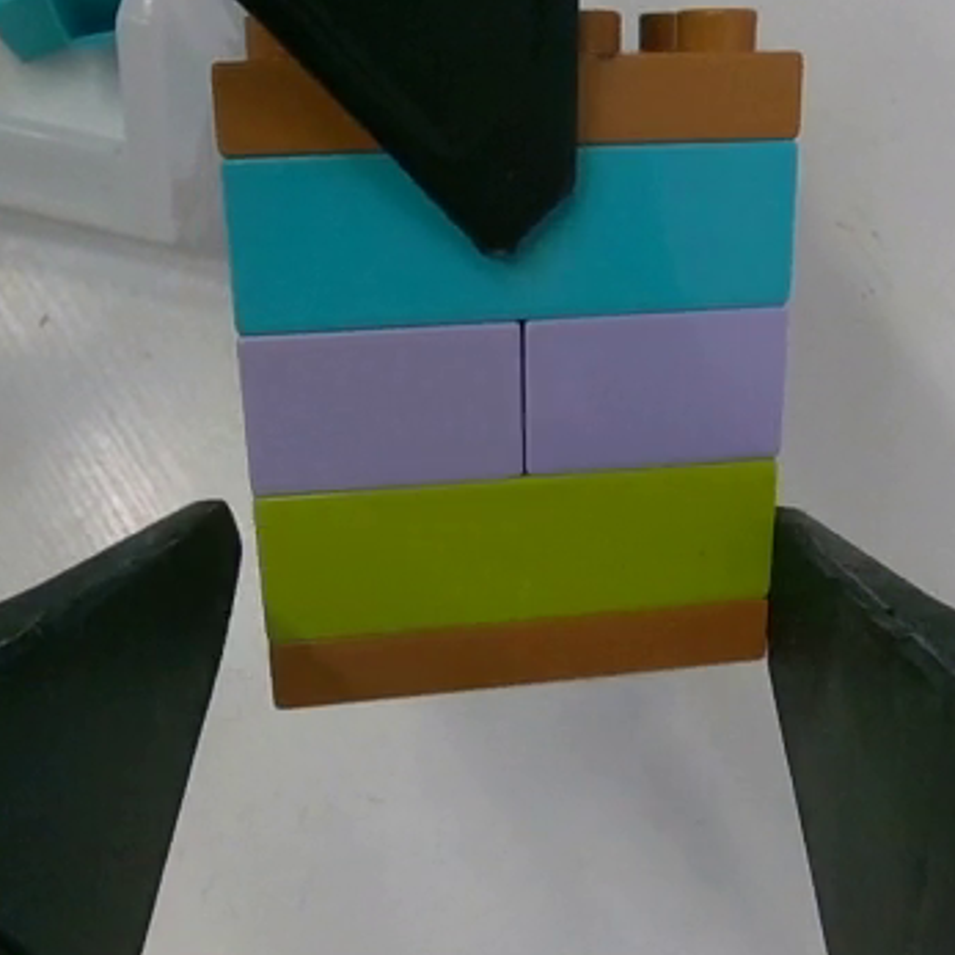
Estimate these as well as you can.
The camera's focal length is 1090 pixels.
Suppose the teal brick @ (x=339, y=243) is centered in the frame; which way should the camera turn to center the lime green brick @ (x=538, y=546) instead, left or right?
right
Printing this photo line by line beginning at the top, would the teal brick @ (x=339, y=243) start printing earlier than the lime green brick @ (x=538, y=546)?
yes
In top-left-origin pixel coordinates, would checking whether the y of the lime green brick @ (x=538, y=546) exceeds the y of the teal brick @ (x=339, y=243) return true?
yes
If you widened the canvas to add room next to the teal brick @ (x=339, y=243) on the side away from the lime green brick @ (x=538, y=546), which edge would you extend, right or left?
left
